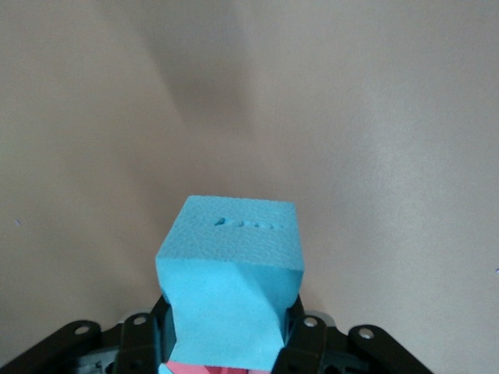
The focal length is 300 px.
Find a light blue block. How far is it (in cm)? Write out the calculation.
Location: (229, 260)
Edge pixels: (158, 276), (299, 287)
Apparent size = √((299 − 158)² + (287 − 276)²) = 141 px
Real size ≈ 5.6 cm
Distance from the camera = focal length × real size / apparent size = 300 × 5.6 / 141 = 11.9 cm
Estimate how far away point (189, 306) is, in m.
0.124
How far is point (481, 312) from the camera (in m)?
0.350
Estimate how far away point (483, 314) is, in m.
0.351
